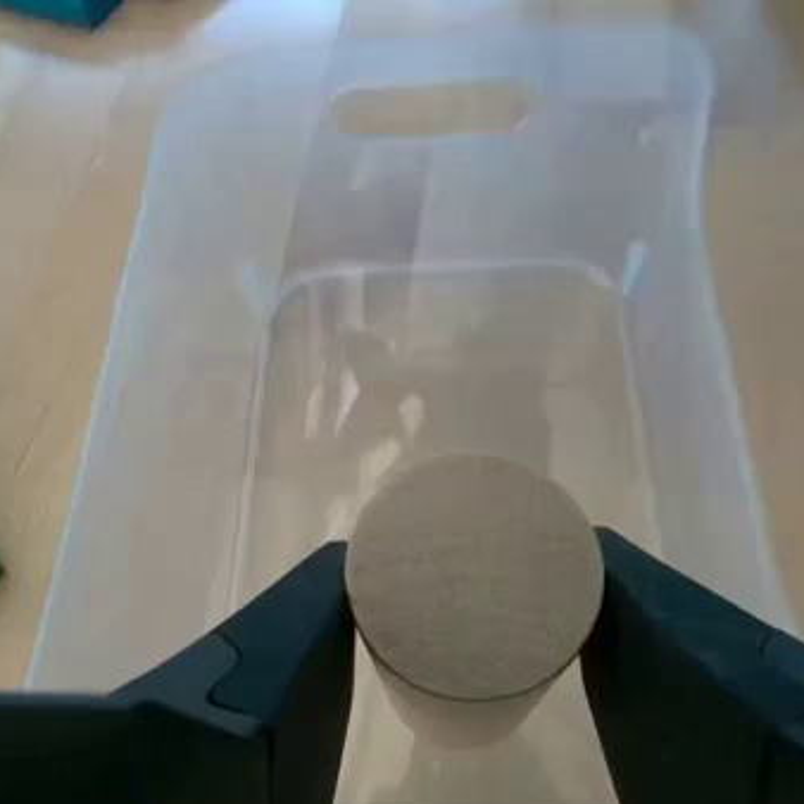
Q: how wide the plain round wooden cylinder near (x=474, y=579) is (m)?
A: Close to 0.028 metres.
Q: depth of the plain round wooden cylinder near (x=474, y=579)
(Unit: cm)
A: Estimated at 8.5 centimetres.
